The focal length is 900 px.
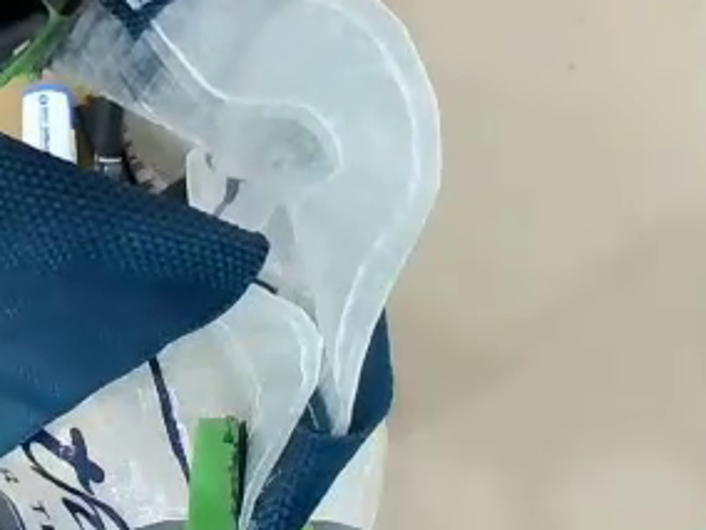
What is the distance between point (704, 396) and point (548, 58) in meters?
0.215

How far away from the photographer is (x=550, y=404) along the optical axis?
0.455 m

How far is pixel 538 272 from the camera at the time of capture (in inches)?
17.66

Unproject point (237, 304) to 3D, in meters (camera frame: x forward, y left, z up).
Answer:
(0.124, 0.016, -0.006)

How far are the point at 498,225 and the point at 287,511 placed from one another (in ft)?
1.112

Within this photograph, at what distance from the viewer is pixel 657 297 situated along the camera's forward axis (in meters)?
0.478

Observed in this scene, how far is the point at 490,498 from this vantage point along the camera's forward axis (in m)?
0.444

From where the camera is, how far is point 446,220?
1.408 ft

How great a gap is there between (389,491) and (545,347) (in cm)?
10.9

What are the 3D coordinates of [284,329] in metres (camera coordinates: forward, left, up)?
(0.121, 0.009, -0.009)

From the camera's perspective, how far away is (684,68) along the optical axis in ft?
1.582

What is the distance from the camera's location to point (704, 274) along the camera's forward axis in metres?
0.491

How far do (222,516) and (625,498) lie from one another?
0.411 m

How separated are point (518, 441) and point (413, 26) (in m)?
0.214

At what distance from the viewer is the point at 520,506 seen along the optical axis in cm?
45.1

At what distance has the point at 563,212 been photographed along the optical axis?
45.3 cm

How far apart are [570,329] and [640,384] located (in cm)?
5.8

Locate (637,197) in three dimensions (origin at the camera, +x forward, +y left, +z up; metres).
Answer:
(0.471, -0.155, 0.036)
